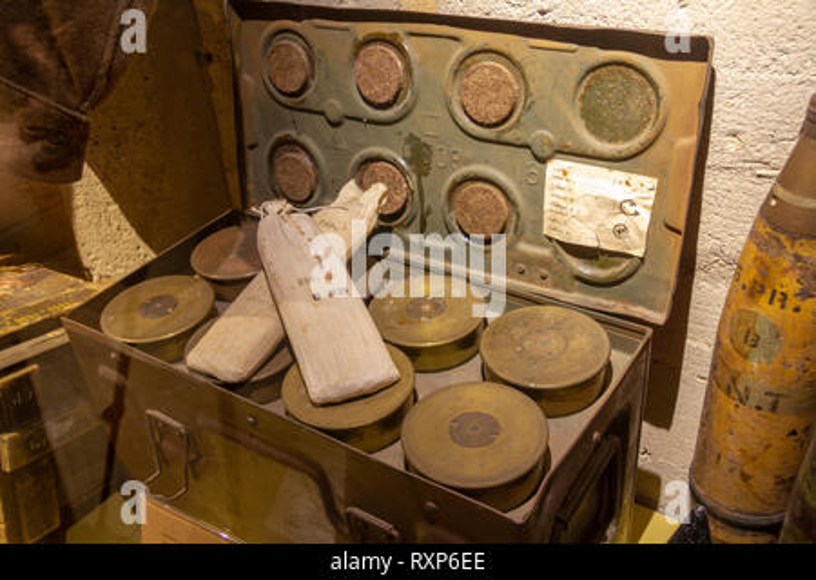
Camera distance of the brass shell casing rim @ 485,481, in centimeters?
76.5 centimeters.
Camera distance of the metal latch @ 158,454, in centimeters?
95.1 centimeters.
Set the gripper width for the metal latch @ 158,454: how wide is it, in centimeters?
3.4 centimeters.
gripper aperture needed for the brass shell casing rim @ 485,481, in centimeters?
10.2 centimeters.
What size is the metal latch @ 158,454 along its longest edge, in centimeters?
7.4 centimeters.
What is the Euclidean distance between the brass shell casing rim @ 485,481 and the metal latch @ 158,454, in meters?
0.328 meters.
